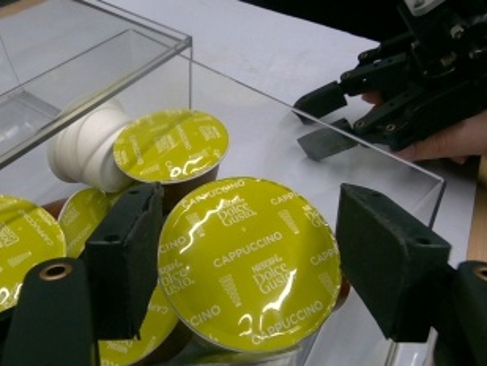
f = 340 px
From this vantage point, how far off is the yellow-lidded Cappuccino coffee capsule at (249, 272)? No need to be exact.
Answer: Its depth is about 0.08m.
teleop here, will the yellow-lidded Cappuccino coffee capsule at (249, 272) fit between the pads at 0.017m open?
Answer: No.
